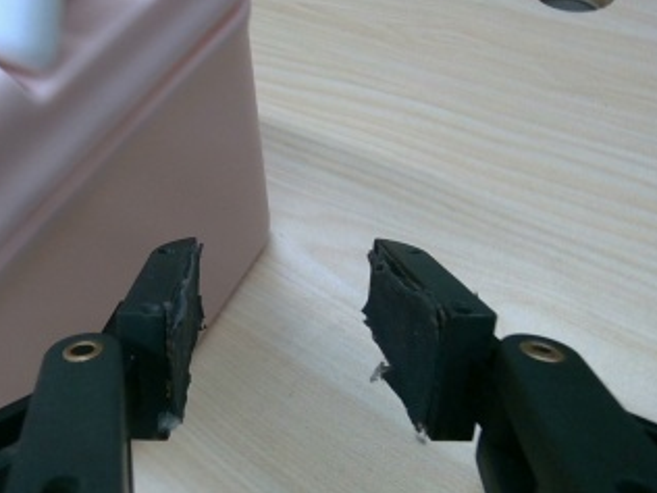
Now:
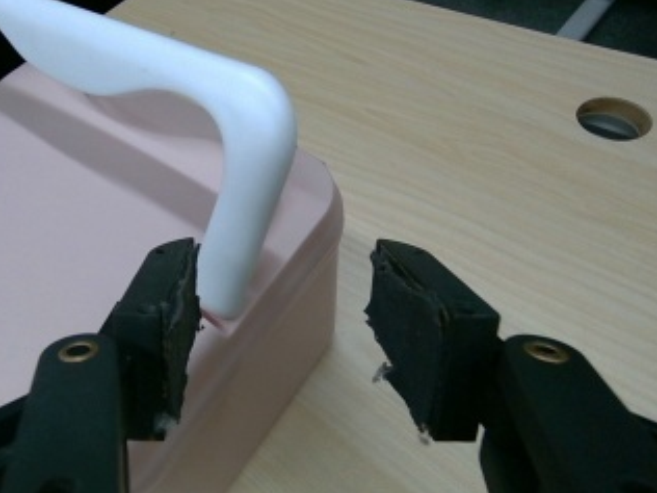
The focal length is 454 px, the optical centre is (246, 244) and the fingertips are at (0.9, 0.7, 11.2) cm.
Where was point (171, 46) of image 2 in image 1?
out of view
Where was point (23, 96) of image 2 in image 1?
out of view
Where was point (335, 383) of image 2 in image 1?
[275, 294]
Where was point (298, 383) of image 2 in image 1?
[227, 295]
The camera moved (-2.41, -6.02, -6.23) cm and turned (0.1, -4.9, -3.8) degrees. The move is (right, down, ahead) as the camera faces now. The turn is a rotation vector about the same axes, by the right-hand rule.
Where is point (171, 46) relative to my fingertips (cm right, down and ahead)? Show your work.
Same point in image 1: out of view, so can't triangulate
Depth ≈ 14.9 cm
Right of the camera = (x - centre x) × depth / focal length = (171 - 246) × 14.9 / 454 = -2.5 cm
Down from the camera = (y - centre y) × depth / focal length = (46 - 244) × 14.9 / 454 = -6.5 cm
Offset = (right, down, depth) - fingertips = (-2.5, -6.5, 14.9) - (0.9, 0.7, 11.2) = (-3.4, -7.2, 3.7) cm
Between the fingers? no
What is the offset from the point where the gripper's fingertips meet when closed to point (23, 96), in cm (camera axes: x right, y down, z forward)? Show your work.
Same point in image 1: out of view, so can't triangulate
Depth ≈ 23.6 cm
Right of the camera ≈ -11.7 cm
Down from the camera ≈ -7.8 cm
Offset = (right, down, depth) - fingertips = (-11.7, -7.8, 23.6) - (0.9, 0.7, 11.2) = (-12.6, -8.5, 12.4) cm
Between the fingers? no
